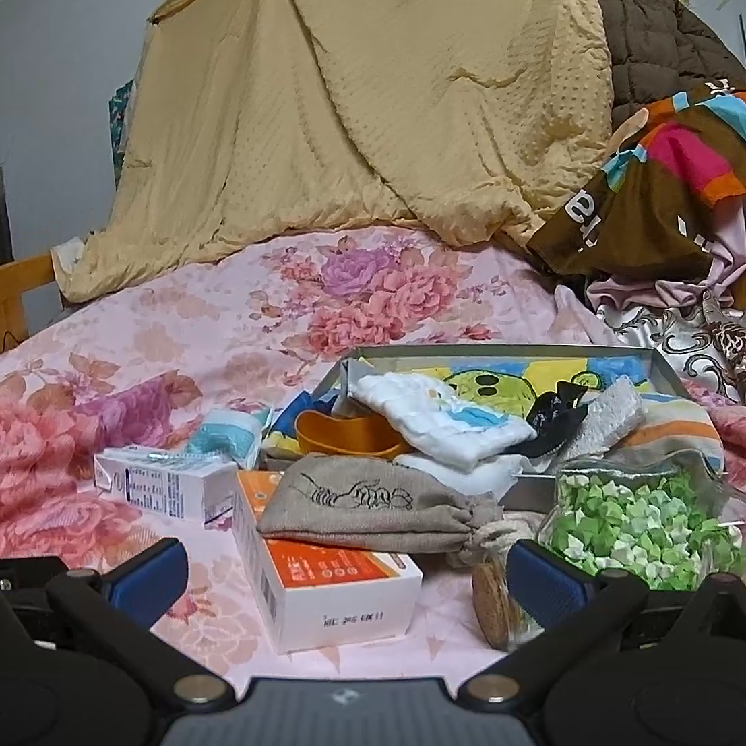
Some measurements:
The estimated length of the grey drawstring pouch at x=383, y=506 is 13.1 cm.
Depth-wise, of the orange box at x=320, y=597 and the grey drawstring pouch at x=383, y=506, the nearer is the orange box.
